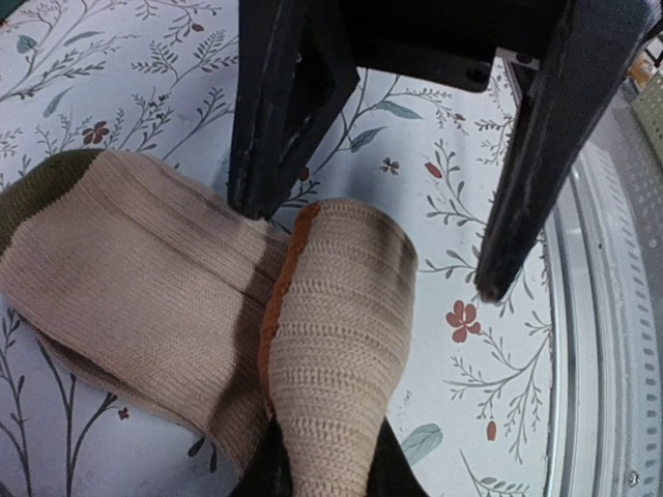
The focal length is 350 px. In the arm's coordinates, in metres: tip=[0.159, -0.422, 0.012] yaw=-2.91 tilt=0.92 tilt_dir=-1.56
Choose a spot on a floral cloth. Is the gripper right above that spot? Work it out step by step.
Floral cloth: pixel (125, 75)
Where the gripper would land: (329, 422)
Error right in the image ≈ -0.106 m
Error up in the image ≈ 0.153 m
Image right, in the arm's axes = (cos(yaw), sin(yaw)) = (cos(-2.91), sin(-2.91)) = (-0.973, -0.230)
Image up, in the arm's axes = (-sin(yaw), cos(yaw)) = (0.230, -0.973)
Move = error right · image right + error up · image up = -0.106 · (-0.973, -0.230) + 0.153 · (0.230, -0.973) = (0.138, -0.124) m
Target = tip + move = (0.159, -0.422) + (0.138, -0.124) = (0.297, -0.546) m
Distance to move = √(0.138² + (-0.124)²) = 0.186 m
Lined up (within 0.02 m)? 0.186 ≥ 0.02, so no
